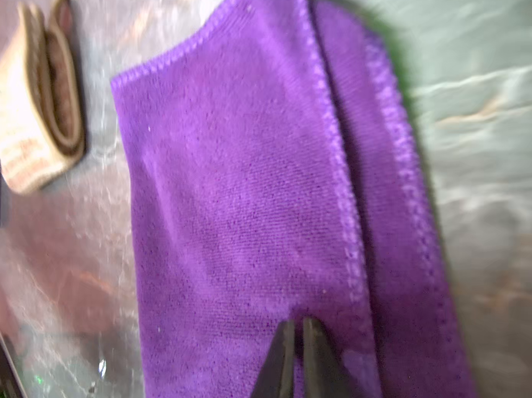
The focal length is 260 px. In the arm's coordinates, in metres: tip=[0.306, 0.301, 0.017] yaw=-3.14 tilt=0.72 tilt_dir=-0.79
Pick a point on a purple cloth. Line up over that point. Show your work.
Purple cloth: at (278, 188)
Going straight down, the gripper lands at: (297, 336)
Gap right in the picture ≈ -0.008 m
Gap up in the picture ≈ 0.052 m
Picture right, in the arm's axes = (cos(yaw), sin(yaw)) = (cos(-3.14), sin(-3.14)) = (-1.000, -0.002)
Picture up, in the arm's axes = (-sin(yaw), cos(yaw)) = (0.002, -1.000)
Move = gap right * picture right + gap up * picture up = -0.008 * (-1.000, -0.002) + 0.052 * (0.002, -1.000) = (0.008, -0.052) m
New position = tip + move = (0.306, 0.301) + (0.008, -0.052) = (0.314, 0.249) m
Distance to move = sqrt(0.008^2 + (-0.052)^2) = 0.053 m
Lined up before moving (within 0.02 m)? 0.053 >= 0.02, so no
